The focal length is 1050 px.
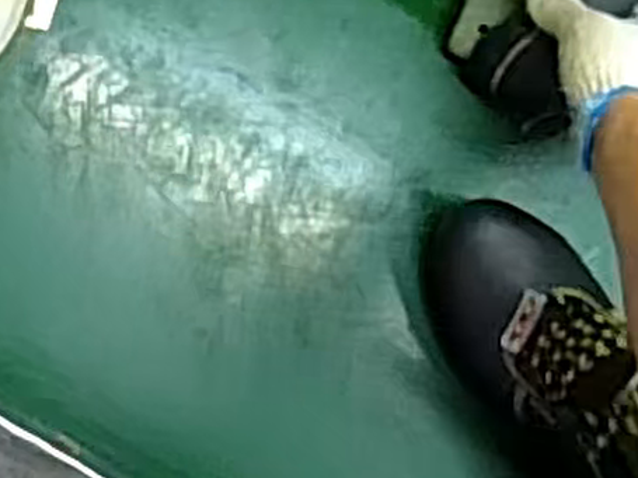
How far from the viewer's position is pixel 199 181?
0.71 metres

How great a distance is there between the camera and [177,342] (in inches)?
27.71

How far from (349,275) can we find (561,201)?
0.15 meters

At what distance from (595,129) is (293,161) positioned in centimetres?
20.3

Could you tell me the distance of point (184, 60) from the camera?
70.8 cm

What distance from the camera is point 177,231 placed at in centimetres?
70.5

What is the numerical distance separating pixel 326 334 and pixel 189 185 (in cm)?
13.9

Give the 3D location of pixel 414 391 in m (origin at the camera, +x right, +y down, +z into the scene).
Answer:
(0.064, 0.105, 0.747)

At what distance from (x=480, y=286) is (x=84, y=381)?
0.27 meters

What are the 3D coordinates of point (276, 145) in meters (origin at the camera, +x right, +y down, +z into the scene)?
(-0.030, -0.065, 0.723)

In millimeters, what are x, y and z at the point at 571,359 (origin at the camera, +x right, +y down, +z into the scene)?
(149, 71, 660)

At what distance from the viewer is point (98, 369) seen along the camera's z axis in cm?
68.8

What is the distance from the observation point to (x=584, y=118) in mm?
627

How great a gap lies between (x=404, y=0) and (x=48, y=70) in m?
0.26

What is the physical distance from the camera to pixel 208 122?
0.71m

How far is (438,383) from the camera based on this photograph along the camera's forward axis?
2.459ft

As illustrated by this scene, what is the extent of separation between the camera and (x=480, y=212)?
71.6 cm

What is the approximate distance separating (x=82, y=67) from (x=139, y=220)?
0.11 metres
